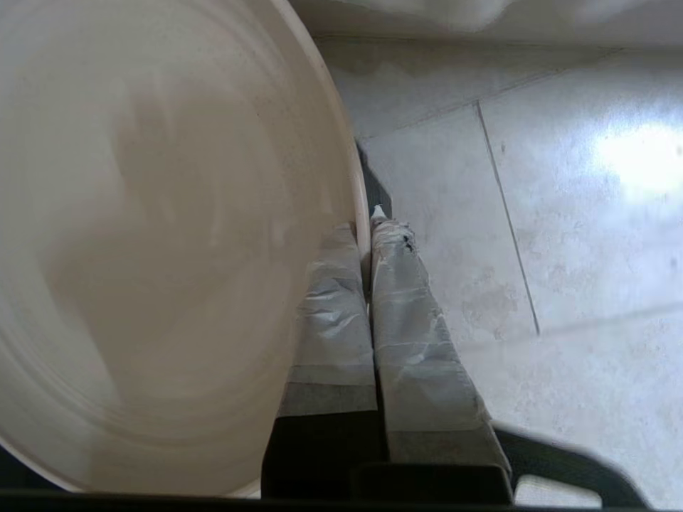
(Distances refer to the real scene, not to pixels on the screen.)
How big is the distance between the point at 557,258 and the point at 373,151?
0.28 metres

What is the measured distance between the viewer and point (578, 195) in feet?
1.93

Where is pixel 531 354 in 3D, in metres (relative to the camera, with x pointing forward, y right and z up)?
(0.644, 0.263, -0.137)

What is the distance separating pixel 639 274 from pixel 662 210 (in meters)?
0.08

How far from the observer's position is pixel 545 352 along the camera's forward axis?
2.096 feet

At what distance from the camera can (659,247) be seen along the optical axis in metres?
0.58

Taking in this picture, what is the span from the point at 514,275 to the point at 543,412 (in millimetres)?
205

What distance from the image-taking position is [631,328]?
1.996 ft

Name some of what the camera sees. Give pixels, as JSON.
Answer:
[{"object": "plate", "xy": [104, 242]}]

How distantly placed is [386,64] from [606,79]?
0.871 ft

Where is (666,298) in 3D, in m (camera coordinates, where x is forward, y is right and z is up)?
(0.592, 0.413, -0.054)

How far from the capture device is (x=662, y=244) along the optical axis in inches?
22.84

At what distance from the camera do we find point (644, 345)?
609 millimetres

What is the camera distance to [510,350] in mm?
650

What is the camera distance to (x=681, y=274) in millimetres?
583
